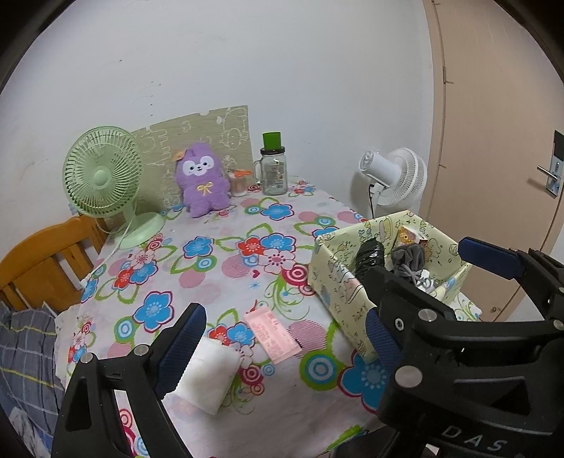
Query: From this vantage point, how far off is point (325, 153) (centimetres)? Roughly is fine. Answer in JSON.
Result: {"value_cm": 79}
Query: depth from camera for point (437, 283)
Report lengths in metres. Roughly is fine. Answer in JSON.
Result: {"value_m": 0.29}
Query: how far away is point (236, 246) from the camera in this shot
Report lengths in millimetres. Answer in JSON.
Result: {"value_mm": 446}
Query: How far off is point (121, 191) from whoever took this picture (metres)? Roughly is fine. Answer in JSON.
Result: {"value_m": 0.37}
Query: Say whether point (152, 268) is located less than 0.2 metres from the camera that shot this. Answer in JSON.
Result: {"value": false}
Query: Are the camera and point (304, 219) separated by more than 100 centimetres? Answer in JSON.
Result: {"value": false}
